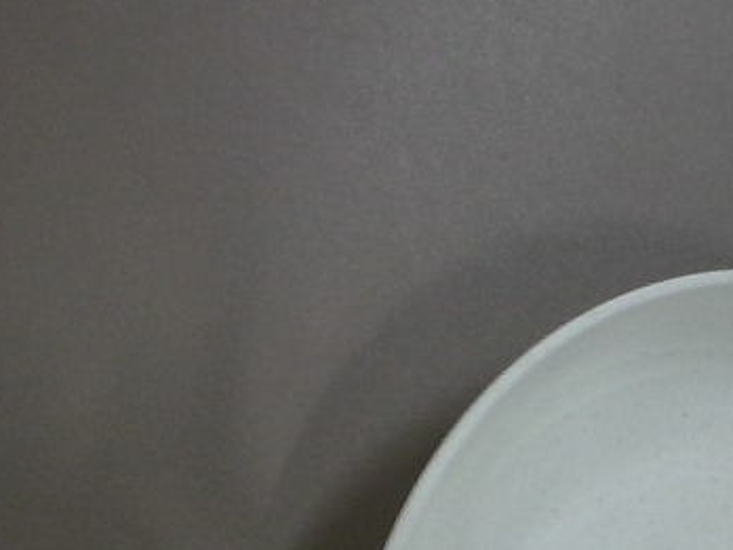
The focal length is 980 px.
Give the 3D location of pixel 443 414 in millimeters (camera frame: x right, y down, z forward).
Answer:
(16, 30, 209)

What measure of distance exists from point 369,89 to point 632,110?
0.226 feet

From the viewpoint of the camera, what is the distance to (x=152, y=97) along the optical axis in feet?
0.66

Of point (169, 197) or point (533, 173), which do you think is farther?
point (533, 173)

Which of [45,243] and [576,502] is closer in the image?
[45,243]

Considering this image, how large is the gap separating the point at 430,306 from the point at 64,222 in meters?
0.08

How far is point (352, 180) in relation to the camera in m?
0.21

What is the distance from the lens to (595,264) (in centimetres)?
23.2

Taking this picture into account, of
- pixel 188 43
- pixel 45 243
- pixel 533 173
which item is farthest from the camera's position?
pixel 533 173

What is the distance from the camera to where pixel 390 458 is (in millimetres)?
202

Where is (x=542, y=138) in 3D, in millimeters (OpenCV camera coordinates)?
(41, -32, 235)

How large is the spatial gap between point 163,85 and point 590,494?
0.408ft

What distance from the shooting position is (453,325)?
0.706ft

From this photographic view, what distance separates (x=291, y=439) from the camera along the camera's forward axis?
0.20 metres

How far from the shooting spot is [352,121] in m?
0.22

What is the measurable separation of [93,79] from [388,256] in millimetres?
72

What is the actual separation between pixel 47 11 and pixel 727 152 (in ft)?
0.55

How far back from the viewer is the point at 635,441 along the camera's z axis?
8.50 inches

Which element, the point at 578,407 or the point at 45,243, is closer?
the point at 45,243

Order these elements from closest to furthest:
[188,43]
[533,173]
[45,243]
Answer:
[45,243], [188,43], [533,173]

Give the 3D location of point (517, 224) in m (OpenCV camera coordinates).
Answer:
(0.034, -0.011, 0.227)

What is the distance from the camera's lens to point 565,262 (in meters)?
0.23

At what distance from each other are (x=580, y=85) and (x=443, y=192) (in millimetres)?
48
